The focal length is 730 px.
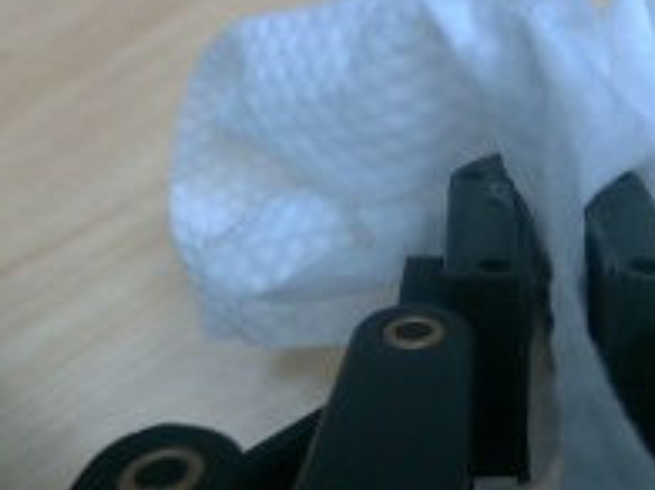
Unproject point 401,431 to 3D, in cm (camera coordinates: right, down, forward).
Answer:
(0.6, 1.5, 5.8)

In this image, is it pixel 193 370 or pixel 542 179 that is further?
pixel 193 370

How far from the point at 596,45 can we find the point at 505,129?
15 millimetres

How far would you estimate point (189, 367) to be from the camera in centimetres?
16.3

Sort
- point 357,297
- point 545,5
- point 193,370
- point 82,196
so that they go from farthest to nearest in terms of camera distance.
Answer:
point 82,196 > point 193,370 > point 357,297 > point 545,5

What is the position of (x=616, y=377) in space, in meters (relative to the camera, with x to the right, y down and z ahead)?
(0.030, 0.014, 0.072)

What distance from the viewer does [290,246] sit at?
0.11 m

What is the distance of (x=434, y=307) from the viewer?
73 mm

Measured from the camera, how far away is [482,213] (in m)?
0.09

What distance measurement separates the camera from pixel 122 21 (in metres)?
0.21

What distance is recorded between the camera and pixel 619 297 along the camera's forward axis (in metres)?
0.07

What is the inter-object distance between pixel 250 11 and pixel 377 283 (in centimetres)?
11.5

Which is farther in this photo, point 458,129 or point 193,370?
point 193,370

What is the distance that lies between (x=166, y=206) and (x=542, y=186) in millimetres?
114

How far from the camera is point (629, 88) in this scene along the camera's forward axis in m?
0.08

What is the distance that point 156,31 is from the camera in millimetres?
202

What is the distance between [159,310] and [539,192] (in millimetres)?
106

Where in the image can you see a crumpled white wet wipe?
(431, 129)
